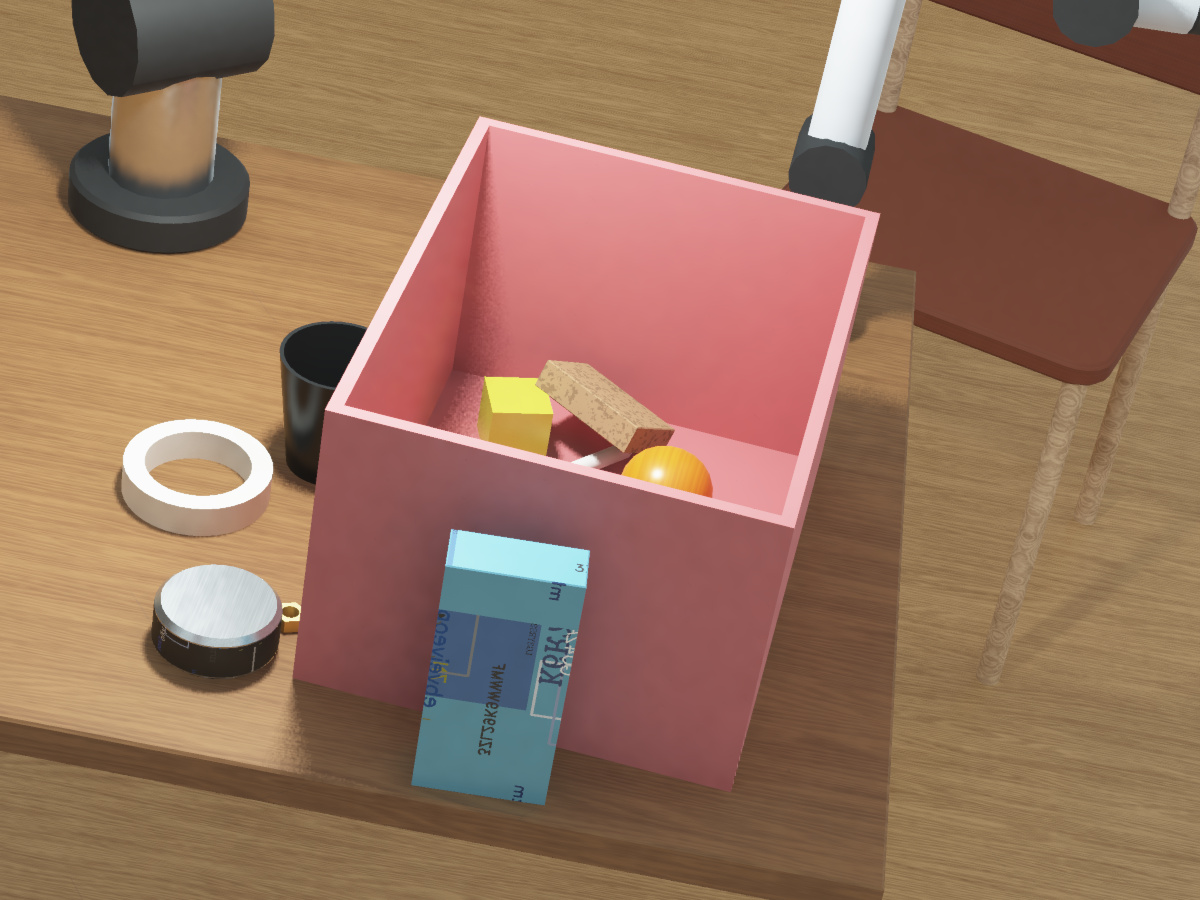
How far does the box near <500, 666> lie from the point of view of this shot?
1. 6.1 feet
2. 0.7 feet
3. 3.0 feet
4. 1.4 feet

1

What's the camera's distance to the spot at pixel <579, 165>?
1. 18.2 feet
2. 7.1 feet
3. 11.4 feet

2

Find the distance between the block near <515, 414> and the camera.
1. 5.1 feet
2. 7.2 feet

2

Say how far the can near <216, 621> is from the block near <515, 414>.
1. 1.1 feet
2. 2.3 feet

1

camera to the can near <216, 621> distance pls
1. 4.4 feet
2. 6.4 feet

2

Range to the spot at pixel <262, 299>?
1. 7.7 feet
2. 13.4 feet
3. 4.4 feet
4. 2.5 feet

1

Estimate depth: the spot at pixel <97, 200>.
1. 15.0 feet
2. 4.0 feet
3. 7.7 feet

3

